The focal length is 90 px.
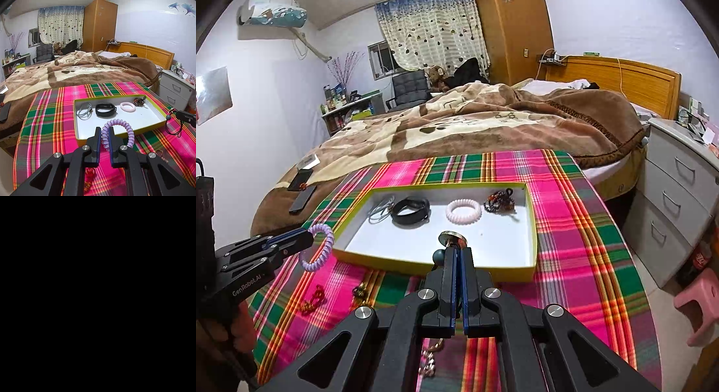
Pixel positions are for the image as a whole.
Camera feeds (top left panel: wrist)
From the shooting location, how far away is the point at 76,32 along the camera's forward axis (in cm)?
209.5

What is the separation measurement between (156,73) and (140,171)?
102.6 cm

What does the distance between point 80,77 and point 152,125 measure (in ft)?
2.018

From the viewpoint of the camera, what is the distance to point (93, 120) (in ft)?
0.865

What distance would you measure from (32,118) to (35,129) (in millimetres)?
55

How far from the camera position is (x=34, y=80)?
2.044 ft

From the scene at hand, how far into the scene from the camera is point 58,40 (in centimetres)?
201.1

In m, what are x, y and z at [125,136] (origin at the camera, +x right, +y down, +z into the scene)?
(0.066, 0.090, 0.201)

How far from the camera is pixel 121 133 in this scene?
0.188 metres

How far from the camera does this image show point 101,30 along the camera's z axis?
5.550 feet

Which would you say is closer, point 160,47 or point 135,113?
point 135,113

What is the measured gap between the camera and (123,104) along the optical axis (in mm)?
329

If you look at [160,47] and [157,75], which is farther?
[160,47]

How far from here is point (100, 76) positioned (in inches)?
29.53

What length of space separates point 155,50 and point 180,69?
508 mm

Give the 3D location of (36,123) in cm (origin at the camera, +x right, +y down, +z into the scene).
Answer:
(-19.4, 7.3, 23.3)

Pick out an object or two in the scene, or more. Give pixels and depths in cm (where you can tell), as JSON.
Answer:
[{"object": "bead", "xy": [172, 125], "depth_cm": 24.5}, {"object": "purple spiral bracelet", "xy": [118, 129]}]

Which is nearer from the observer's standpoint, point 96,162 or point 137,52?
point 96,162
